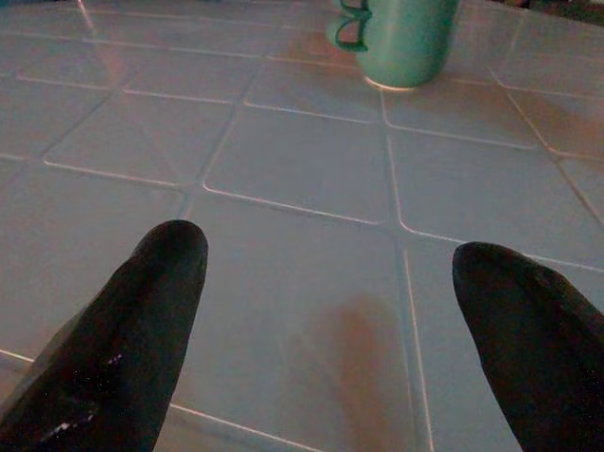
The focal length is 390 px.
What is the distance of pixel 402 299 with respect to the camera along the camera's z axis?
0.491ft

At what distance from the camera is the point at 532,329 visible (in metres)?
0.07

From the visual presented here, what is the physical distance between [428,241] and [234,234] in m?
0.09

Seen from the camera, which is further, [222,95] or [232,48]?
[232,48]

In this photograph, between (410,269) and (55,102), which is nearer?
(410,269)

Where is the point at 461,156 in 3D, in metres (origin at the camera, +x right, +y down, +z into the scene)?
(0.096, -0.042, 0.230)

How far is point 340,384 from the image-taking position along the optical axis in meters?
0.12

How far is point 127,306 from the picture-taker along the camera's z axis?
0.07m

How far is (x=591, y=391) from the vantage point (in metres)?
0.06

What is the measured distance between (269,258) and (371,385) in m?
0.07

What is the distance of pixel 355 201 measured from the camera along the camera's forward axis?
0.645 ft

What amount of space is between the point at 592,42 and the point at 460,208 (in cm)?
38.3

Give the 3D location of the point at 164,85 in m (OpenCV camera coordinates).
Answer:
(-0.109, -0.111, 0.305)

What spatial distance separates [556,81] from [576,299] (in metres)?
0.34

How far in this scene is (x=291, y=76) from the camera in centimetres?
32.0

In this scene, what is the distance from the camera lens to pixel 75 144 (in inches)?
9.40

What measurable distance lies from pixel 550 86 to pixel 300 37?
0.24 m

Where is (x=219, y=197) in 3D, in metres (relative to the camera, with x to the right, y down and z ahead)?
(-0.042, -0.014, 0.198)

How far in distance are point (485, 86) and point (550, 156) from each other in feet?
0.35

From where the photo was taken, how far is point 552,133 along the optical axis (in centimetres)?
25.4

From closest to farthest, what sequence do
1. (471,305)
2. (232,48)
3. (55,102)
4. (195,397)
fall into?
(471,305) < (195,397) < (55,102) < (232,48)

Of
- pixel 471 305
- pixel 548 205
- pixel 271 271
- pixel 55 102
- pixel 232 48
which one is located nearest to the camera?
pixel 471 305

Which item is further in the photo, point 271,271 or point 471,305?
point 271,271
